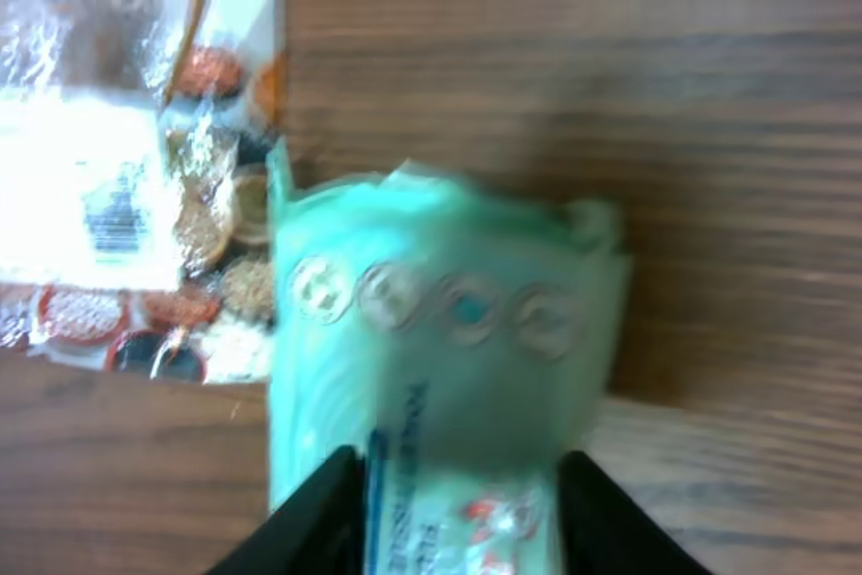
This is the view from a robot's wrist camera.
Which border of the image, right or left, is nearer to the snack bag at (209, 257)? Left.
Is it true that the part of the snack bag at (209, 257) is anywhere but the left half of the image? No.
